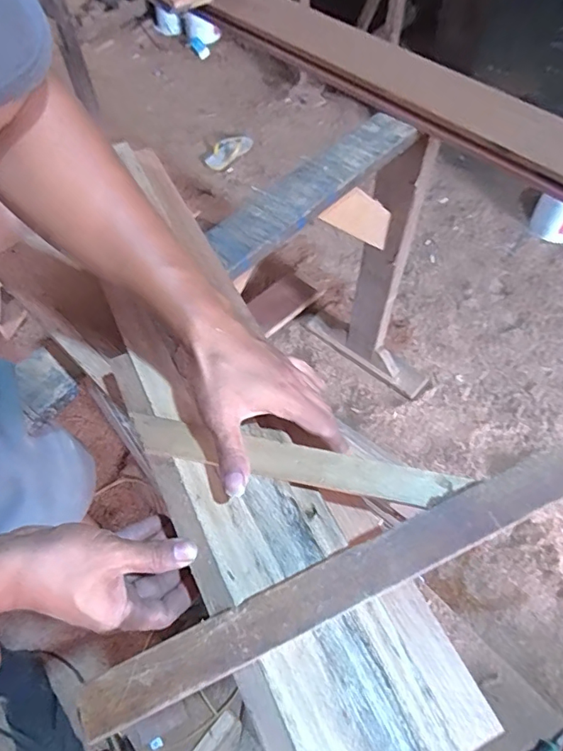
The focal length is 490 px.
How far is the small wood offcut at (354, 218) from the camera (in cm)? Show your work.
Edges: (320, 213), (384, 248)
Actual size ≈ 14.4 cm
Size in pixels = sqrt((384 - 320)^2 + (248 - 213)^2) = 73 px
Depth = focal length * actual size / size in pixels = 490 * 14.4 / 73 = 96.7 cm
